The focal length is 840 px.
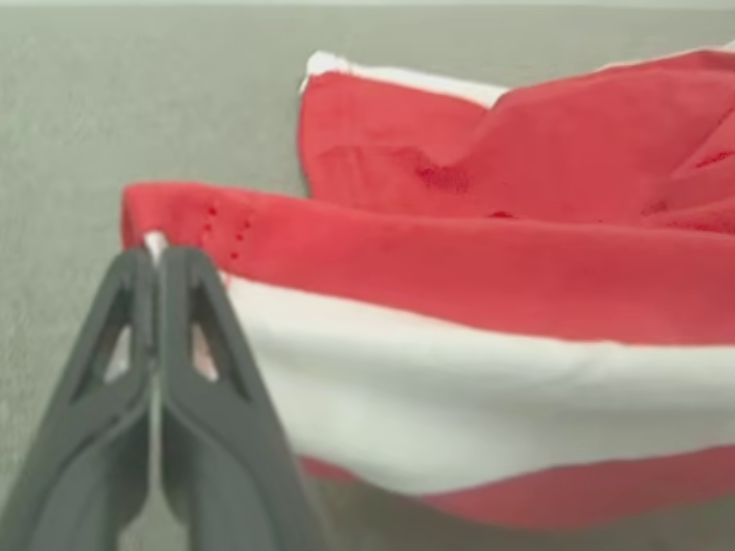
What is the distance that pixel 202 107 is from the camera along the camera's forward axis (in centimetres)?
32.7

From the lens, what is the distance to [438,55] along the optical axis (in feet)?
1.375

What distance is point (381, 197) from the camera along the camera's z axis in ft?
0.973

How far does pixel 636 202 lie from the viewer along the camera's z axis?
0.292 metres

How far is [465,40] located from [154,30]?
16.0cm

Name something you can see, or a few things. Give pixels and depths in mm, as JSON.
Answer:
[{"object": "garment", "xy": [629, 160], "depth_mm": 296}]

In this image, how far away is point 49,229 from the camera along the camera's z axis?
9.64 inches

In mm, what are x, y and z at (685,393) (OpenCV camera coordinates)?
(48, 18, 148)

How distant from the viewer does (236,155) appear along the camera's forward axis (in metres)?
0.301

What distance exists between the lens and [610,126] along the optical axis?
29.8cm

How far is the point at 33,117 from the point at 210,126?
68mm

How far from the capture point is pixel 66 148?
0.923ft

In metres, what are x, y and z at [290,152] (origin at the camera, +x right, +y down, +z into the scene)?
(-0.029, -0.046, 0.313)
